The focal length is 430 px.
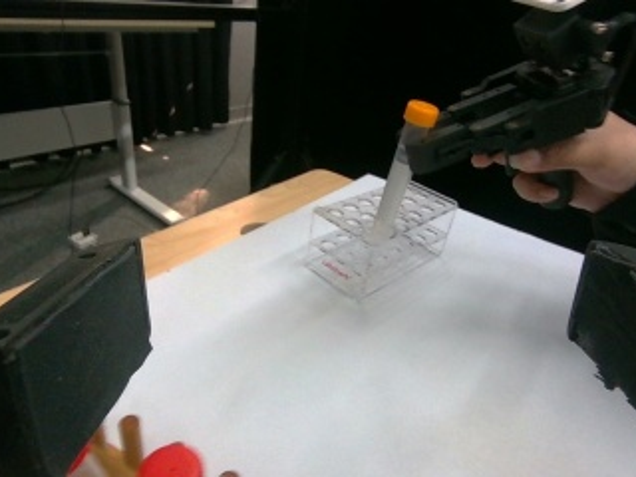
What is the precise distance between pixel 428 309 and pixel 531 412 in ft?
0.433

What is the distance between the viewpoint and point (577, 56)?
270 mm

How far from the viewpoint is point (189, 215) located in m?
1.783

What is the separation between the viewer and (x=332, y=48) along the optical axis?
55.49 inches

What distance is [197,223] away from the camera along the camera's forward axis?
56.8cm

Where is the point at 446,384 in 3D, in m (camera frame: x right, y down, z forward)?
(0.106, 0.121, 0.355)

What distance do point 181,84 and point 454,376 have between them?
7.924 feet

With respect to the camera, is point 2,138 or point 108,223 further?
point 108,223

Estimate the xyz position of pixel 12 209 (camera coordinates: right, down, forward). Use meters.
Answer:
(-1.178, -0.111, 1.655)

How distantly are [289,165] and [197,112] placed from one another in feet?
3.760

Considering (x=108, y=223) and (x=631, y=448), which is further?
(x=108, y=223)

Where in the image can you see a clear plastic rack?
(384, 239)

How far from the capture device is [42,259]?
56.14 inches

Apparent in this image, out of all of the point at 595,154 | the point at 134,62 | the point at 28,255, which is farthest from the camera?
the point at 134,62

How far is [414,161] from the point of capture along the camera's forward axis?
0.297m

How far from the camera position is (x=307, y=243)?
0.519 meters

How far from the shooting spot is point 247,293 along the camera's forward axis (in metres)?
0.427

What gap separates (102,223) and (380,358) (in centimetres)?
156.3
